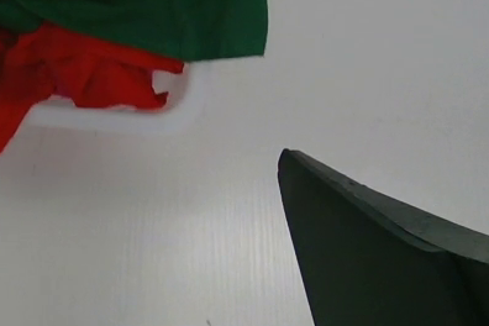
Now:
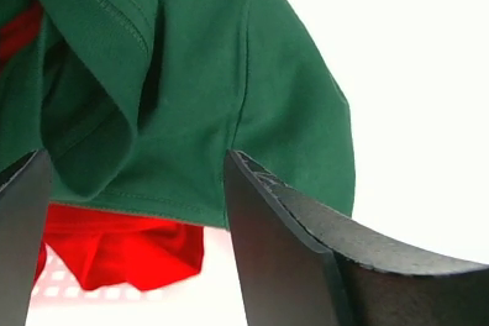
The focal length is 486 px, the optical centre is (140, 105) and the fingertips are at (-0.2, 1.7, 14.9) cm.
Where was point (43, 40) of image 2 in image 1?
out of view
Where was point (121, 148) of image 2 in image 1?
out of view
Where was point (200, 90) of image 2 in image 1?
out of view
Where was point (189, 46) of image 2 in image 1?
out of view
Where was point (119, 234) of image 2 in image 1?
[107, 59]
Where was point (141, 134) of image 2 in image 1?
out of view
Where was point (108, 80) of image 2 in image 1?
out of view
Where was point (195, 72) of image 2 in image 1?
out of view
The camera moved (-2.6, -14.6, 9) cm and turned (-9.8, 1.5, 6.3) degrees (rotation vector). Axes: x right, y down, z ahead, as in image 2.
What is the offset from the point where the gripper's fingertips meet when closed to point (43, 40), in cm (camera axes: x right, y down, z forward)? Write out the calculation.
Same point in image 1: out of view, so can't triangulate
Depth ≈ 19.6 cm
Right of the camera = (x − centre x) × depth ÷ focal length = (43 − 140) × 19.6 ÷ 486 = -3.9 cm
Down from the camera = (y − centre y) × depth ÷ focal length = (40 − 105) × 19.6 ÷ 486 = -2.6 cm
From the fingertips = (right, down, depth) − fingertips = (-3.9, -2.6, 19.6) − (-0.2, 1.7, 14.9) = (-3.7, -4.3, 4.7) cm
Is that point where the fingertips would close? no
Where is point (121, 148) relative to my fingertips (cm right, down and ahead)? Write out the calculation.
Same point in image 1: out of view, so can't triangulate
Depth ≈ 19.4 cm
Right of the camera = (x − centre x) × depth ÷ focal length = (121 − 140) × 19.4 ÷ 486 = -0.8 cm
Down from the camera = (y − centre y) × depth ÷ focal length = (148 − 105) × 19.4 ÷ 486 = 1.7 cm
From the fingertips = (right, down, depth) − fingertips = (-0.8, 1.7, 19.4) − (-0.2, 1.7, 14.9) = (-0.6, 0.0, 4.5) cm
Is that point where the fingertips would close? no
